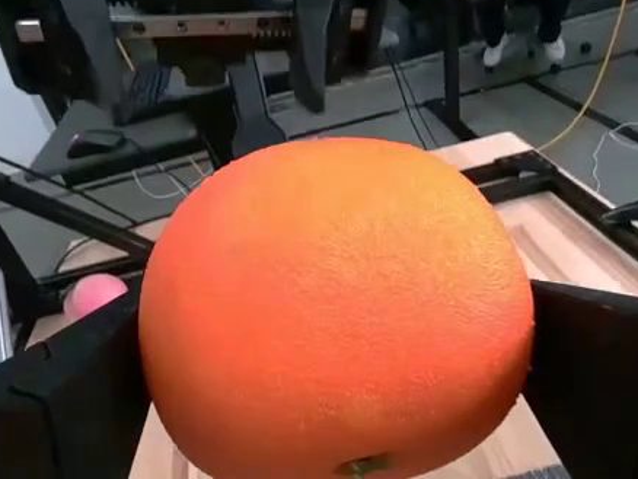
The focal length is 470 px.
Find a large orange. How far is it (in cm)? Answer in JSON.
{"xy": [337, 319], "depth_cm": 6.9}
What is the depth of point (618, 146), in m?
2.147
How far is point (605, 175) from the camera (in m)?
1.999
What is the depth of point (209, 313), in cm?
7.1
